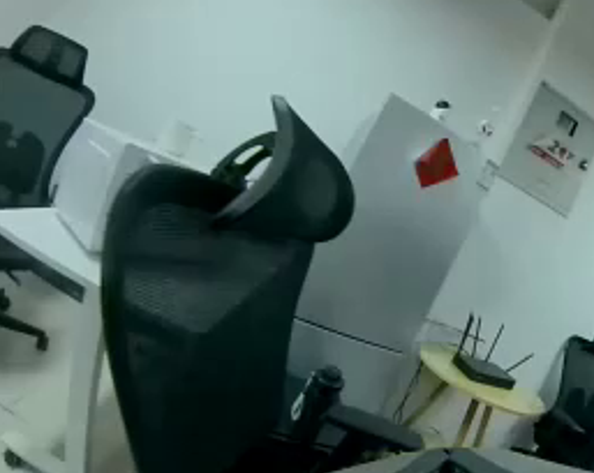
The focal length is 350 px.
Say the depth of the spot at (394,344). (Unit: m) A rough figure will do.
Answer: Around 1.3 m.
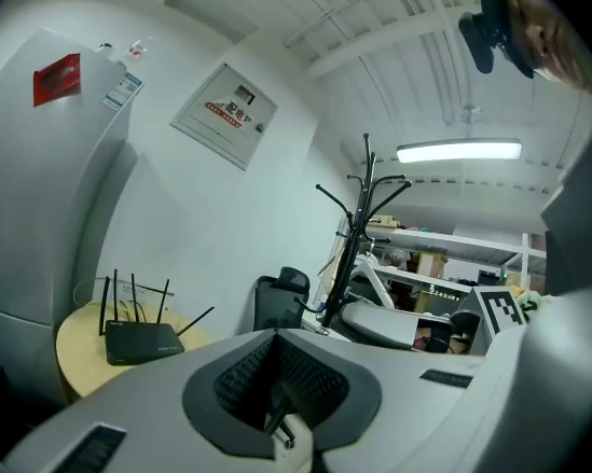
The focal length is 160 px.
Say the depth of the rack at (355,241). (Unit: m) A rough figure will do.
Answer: Around 0.6 m.
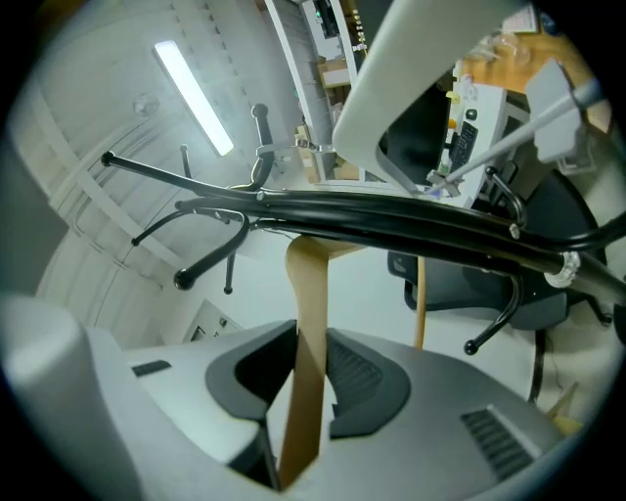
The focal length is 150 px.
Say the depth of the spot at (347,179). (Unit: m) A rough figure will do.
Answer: Around 1.5 m.
